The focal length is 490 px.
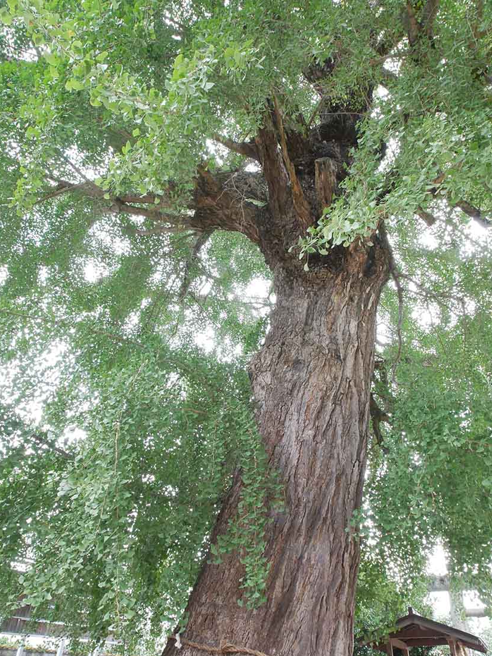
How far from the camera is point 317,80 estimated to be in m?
4.23

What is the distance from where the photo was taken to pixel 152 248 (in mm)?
6010

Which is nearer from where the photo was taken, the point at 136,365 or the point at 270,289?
the point at 136,365

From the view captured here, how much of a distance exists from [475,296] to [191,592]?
3989 mm

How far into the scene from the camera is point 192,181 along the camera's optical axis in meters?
3.67

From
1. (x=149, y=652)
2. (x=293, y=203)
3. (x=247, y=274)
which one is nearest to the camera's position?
(x=149, y=652)

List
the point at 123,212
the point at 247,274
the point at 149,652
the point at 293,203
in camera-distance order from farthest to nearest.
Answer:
the point at 247,274, the point at 123,212, the point at 293,203, the point at 149,652

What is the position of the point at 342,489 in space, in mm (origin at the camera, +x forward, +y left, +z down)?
(3066, -616, 1018)

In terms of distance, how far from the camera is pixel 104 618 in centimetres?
228

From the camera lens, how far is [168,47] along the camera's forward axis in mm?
3385

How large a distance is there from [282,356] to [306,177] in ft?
5.81

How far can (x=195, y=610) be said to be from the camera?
2711 millimetres

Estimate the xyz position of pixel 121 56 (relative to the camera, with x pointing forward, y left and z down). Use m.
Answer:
(2.92, 0.72, -1.58)

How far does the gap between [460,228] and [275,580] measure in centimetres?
432

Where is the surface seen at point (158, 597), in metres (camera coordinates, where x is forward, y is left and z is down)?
(2.68, 0.46, 1.44)

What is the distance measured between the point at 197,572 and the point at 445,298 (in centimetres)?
381

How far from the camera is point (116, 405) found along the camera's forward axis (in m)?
2.74

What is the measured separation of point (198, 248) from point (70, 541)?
3.61 meters

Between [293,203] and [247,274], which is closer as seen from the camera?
[293,203]

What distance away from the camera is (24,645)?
3.32 meters

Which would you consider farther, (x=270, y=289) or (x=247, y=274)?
(x=247, y=274)

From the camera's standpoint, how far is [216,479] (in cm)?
290

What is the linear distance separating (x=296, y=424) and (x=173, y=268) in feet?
10.9
